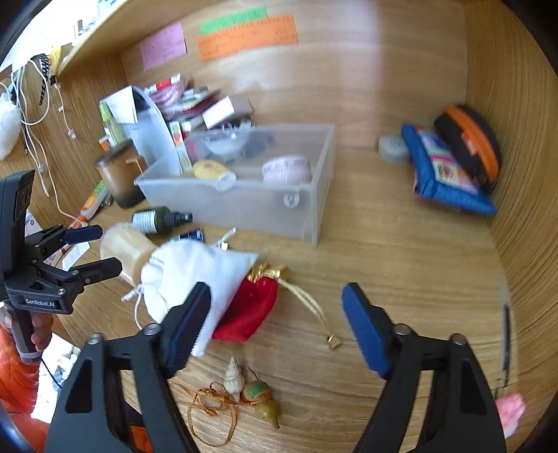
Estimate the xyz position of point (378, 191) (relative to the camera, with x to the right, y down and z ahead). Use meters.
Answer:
(0.148, -0.058, 0.281)

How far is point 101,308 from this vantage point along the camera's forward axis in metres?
0.20

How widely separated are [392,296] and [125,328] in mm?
281

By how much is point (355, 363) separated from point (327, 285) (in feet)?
0.26

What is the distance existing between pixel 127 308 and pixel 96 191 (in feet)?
1.16

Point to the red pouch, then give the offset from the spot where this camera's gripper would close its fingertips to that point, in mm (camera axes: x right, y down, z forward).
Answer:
[251,307], offset (-20, 23, 32)

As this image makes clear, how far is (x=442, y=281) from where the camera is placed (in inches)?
6.66

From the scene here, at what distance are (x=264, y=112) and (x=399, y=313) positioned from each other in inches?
16.48

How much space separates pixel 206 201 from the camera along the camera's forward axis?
24.0 cm

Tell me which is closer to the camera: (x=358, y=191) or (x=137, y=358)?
(x=137, y=358)

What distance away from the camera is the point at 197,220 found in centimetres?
28.0

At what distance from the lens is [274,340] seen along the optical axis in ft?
0.54

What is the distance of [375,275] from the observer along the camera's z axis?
192 mm

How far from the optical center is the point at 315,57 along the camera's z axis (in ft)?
0.94

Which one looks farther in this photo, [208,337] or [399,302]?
[399,302]

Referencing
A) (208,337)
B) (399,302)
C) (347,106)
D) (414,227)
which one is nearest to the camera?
(208,337)

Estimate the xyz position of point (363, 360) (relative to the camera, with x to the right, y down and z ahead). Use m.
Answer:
(0.070, 0.103, 0.139)

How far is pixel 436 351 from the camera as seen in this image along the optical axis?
0.05 metres
